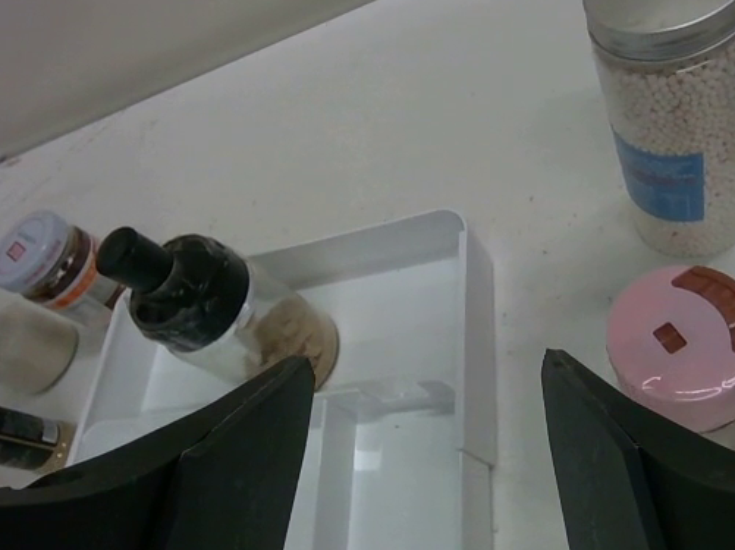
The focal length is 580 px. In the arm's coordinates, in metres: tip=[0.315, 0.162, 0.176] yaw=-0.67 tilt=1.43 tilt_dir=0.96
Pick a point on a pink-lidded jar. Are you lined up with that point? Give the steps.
Pink-lidded jar: at (685, 329)
Spot straight below the gripper: (574, 487)
Offset right in the image ≈ 0.063 m
Offset up in the image ≈ 0.019 m
Image right, in the arm's axes = (cos(yaw), sin(yaw)) = (cos(-0.67), sin(-0.67)) = (0.784, -0.621)
Image up, in the arm's axes = (-sin(yaw), cos(yaw)) = (0.621, 0.784)
Move = offset right * image right + offset up * image up = 0.063 * (0.784, -0.621) + 0.019 * (0.621, 0.784) = (0.061, -0.024) m
Target = tip + move = (0.315, 0.162) + (0.061, -0.024) = (0.376, 0.138) m
Length of the move = sqrt(0.061^2 + (-0.024)^2) = 0.066 m
Lined up (within 0.02 m)? 0.066 >= 0.02, so no
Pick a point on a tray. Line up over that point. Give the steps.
Tray: at (392, 509)
Spot straight below the gripper: (574, 487)
Offset right in the image ≈ -0.095 m
Offset up in the image ≈ -0.003 m
Image right, in the arm's axes = (cos(yaw), sin(yaw)) = (cos(-0.67), sin(-0.67)) = (0.784, -0.621)
Image up, in the arm's axes = (-sin(yaw), cos(yaw)) = (0.621, 0.784)
Move = offset right * image right + offset up * image up = -0.095 * (0.784, -0.621) + (-0.003) * (0.621, 0.784) = (-0.076, 0.057) m
Target = tip + move = (0.315, 0.162) + (-0.076, 0.057) = (0.239, 0.219) m
Length of the move = sqrt((-0.076)^2 + 0.057^2) = 0.095 m
Lined up before moving (within 0.02 m)? 0.095 >= 0.02, so no
